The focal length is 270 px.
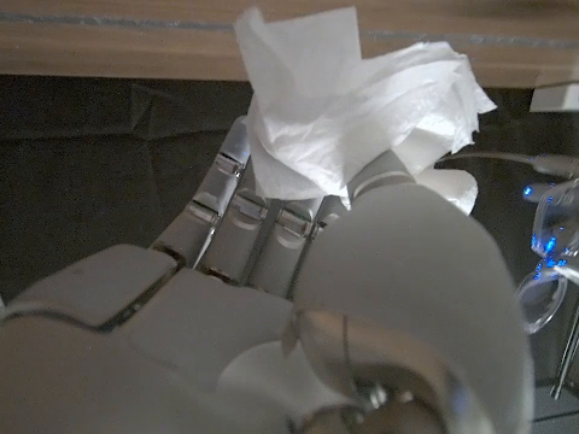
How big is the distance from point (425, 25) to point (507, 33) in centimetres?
10.0

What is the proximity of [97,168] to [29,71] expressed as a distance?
16.1cm

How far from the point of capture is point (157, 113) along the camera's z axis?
0.51 m

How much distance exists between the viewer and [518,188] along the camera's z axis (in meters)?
0.66

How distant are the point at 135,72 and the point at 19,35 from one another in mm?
157

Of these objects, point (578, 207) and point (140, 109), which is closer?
point (578, 207)

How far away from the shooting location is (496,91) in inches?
23.66

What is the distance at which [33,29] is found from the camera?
25.5cm

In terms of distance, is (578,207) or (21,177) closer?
(578,207)

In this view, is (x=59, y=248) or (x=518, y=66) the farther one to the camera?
(x=59, y=248)

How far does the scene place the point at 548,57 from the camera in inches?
15.09

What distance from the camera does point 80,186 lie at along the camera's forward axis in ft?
1.67

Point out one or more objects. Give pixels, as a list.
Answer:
- glasses (559, 258)
- tissue (354, 101)

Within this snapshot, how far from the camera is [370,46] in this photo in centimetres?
33.3

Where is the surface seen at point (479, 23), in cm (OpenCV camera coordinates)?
(18.2, -17.2, 27.1)

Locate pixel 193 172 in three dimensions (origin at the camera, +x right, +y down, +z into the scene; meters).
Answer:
(-0.193, -0.081, 0.535)

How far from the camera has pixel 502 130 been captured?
0.61 m

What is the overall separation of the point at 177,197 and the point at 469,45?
1.683 feet
